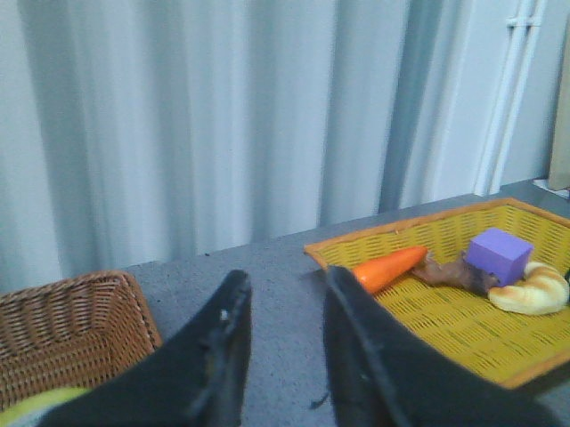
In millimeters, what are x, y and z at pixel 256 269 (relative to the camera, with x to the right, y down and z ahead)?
(-41, 106, 627)

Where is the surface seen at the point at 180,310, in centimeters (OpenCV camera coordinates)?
(-12.9, 14.0, 54.0)

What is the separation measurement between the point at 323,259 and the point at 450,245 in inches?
8.87

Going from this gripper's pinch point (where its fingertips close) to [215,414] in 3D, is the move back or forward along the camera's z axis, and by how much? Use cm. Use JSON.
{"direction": "back", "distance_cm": 5.6}

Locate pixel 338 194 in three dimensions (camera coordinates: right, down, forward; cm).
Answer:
(9.8, -0.3, 80.9)

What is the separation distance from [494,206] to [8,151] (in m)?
0.692

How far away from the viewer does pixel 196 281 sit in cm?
59.5

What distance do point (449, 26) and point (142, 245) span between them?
0.626 metres

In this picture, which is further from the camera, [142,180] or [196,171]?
[196,171]

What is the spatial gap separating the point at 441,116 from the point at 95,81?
597 millimetres

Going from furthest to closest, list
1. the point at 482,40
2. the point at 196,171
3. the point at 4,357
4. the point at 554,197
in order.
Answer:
the point at 554,197, the point at 482,40, the point at 196,171, the point at 4,357

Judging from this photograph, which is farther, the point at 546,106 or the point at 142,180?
the point at 546,106

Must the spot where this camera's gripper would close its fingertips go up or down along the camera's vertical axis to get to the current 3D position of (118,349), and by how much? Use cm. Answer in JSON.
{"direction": "down", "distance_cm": 12.2}

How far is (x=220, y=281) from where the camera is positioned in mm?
597

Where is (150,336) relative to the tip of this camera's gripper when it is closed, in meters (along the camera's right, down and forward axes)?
(-0.124, 0.096, 0.289)

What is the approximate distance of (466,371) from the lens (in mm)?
67

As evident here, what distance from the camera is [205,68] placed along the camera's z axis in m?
0.625

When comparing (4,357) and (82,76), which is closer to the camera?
(4,357)

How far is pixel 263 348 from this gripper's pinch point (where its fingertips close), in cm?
40.0

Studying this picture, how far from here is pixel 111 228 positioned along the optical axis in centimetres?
65.0

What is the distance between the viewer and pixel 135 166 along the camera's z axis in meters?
0.612

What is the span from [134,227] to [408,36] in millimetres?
543

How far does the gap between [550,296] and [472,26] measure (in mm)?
466

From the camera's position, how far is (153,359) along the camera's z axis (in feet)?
0.228

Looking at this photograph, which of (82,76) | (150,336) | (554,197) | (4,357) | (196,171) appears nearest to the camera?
(150,336)

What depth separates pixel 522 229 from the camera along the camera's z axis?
697 millimetres

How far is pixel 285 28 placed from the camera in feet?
2.146
